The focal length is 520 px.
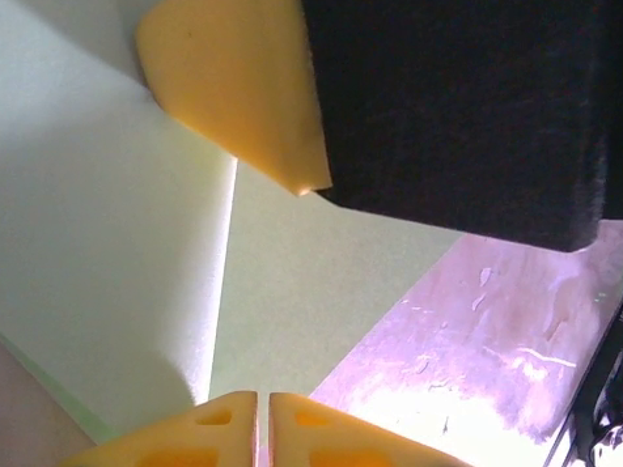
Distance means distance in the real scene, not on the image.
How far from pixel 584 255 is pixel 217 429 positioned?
10.48 inches

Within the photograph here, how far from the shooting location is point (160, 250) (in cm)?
9.3

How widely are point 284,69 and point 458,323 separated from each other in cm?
14.9

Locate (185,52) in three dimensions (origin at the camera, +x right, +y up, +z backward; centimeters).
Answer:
(-1.8, 2.6, -7.2)

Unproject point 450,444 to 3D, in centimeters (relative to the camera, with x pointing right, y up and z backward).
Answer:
(5.2, -7.9, -19.9)

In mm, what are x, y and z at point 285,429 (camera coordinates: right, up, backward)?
(-4, -29, -75)

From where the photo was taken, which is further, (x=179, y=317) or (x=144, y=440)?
(x=179, y=317)

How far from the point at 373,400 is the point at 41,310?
105 millimetres

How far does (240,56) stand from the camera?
2.52 inches

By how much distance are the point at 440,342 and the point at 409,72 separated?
13.8 cm

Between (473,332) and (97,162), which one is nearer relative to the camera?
(97,162)

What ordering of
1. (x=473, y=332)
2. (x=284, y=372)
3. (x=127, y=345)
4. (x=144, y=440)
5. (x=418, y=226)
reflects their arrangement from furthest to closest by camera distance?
(x=473, y=332) > (x=418, y=226) > (x=284, y=372) > (x=127, y=345) > (x=144, y=440)

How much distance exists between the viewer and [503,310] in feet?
0.71

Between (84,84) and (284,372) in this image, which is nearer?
(84,84)

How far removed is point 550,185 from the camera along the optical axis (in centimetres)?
6.3

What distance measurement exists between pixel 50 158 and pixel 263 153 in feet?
0.11

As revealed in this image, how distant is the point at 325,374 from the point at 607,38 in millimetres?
102

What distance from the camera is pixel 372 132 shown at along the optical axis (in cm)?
6.3

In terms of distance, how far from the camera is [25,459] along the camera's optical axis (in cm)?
7.9

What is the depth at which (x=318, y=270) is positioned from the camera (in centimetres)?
12.7

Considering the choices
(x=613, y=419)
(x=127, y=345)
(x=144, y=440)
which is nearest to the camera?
(x=144, y=440)

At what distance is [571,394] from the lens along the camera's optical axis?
312mm

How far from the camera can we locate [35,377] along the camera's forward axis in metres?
0.08
